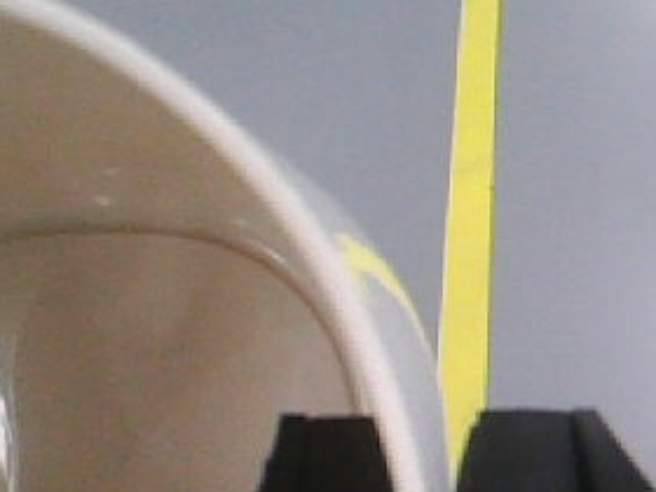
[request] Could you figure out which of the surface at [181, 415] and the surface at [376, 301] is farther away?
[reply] The surface at [181, 415]
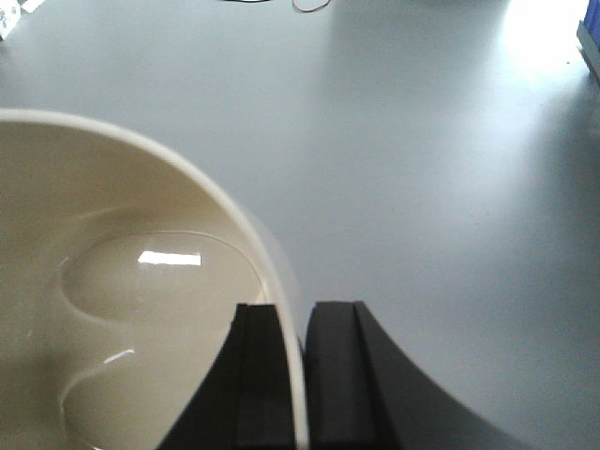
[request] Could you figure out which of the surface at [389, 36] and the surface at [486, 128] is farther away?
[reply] The surface at [389, 36]
